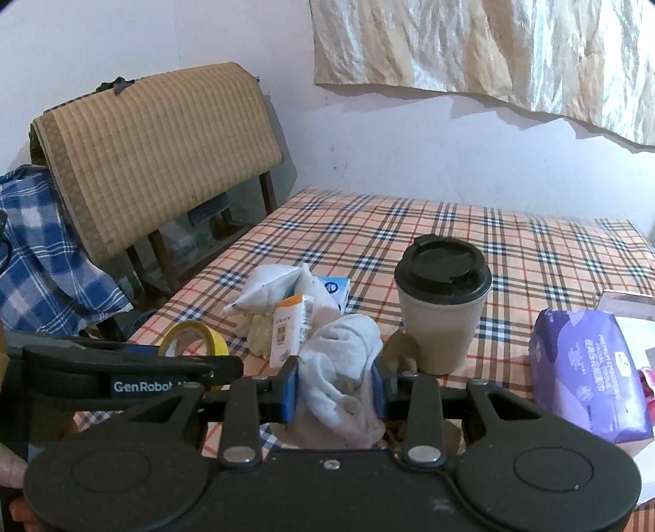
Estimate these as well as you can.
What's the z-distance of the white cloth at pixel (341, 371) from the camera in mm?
120 mm.
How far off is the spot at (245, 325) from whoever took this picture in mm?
381 mm.
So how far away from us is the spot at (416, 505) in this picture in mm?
40 mm.
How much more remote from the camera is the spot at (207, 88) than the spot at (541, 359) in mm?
615 mm.
